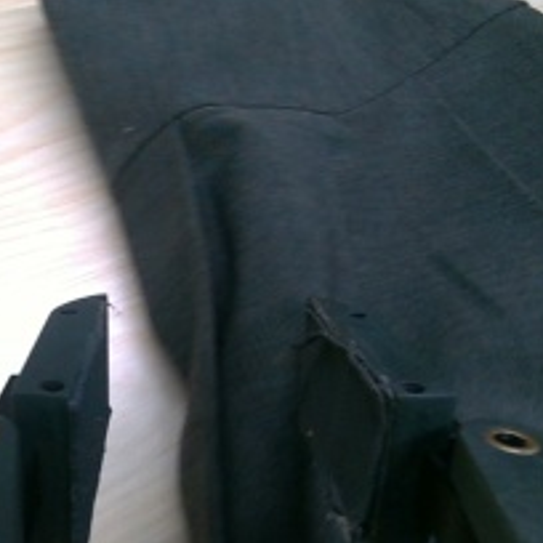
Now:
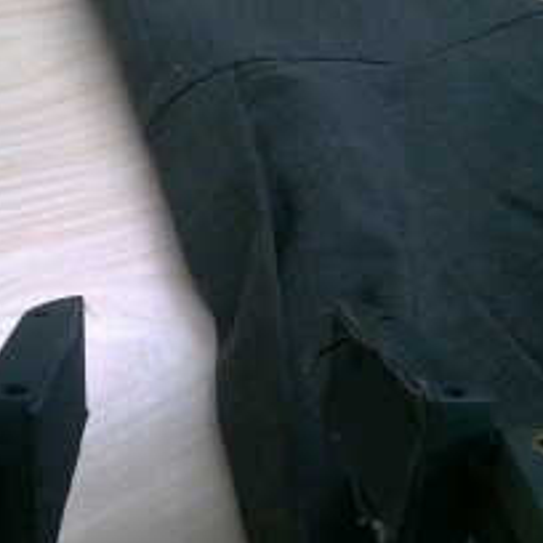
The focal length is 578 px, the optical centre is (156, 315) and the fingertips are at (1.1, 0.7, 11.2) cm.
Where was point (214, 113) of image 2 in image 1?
[163, 175]
